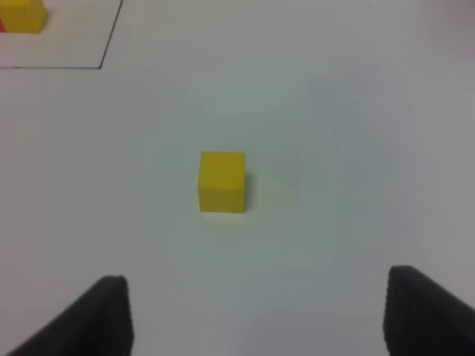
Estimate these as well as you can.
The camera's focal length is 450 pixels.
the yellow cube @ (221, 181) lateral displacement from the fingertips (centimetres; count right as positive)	-1.0
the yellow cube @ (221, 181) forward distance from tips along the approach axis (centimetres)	25.3
